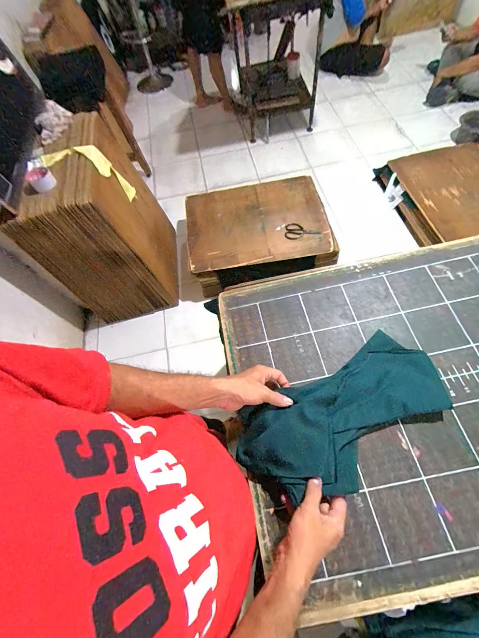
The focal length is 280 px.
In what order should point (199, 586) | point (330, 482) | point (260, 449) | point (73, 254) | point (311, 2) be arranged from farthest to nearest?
point (311, 2)
point (73, 254)
point (260, 449)
point (330, 482)
point (199, 586)

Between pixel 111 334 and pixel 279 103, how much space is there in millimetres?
2176

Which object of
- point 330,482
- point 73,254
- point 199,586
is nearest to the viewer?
point 199,586

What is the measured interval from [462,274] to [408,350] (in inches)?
9.92

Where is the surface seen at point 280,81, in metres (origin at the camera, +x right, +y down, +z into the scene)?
(0.327, -1.906, 2.261)

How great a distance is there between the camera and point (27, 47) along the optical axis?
165.8cm

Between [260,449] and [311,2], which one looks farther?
[311,2]

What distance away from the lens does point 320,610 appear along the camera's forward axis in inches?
16.36

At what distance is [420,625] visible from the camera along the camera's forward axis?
1.597ft

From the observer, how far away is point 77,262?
1335 millimetres

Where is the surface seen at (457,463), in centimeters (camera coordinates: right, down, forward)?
(37.1, 24.6, 48.1)

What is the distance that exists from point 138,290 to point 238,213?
0.736 metres

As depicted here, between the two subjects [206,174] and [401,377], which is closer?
[401,377]

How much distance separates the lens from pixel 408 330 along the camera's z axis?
0.596m

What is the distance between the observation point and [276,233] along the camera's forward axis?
62.35 inches

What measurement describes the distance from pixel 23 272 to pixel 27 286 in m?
0.088

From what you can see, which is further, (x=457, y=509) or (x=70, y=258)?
(x=70, y=258)

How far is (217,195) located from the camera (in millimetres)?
1742

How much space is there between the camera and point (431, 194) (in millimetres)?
1731

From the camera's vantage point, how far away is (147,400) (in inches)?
16.81

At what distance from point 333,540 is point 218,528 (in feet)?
0.615

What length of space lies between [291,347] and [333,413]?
16.1cm

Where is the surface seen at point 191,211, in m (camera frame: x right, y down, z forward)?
(-0.283, -0.640, 1.680)
